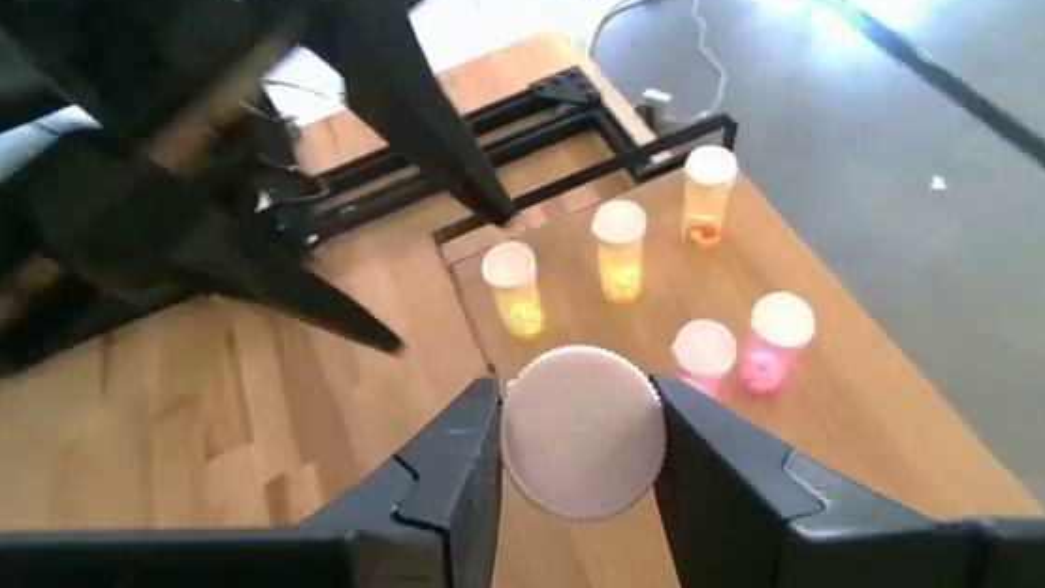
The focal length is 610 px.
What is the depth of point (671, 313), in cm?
34.5
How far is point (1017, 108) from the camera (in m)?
1.623
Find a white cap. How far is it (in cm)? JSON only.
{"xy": [784, 321], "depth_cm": 26.7}
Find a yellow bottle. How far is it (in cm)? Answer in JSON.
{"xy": [712, 166], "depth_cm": 32.0}
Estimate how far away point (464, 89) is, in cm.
69.2
